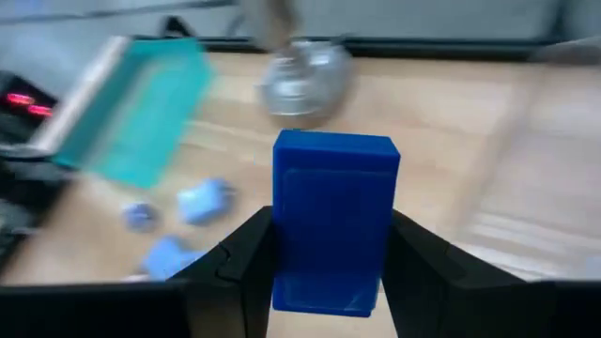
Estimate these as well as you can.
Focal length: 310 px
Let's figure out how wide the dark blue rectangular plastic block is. The true width of the dark blue rectangular plastic block is 0.033 meters.
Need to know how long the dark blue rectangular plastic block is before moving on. The longest visible dimension of the dark blue rectangular plastic block is 0.058 meters.
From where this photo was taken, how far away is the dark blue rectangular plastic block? The dark blue rectangular plastic block is at a depth of 0.087 meters.
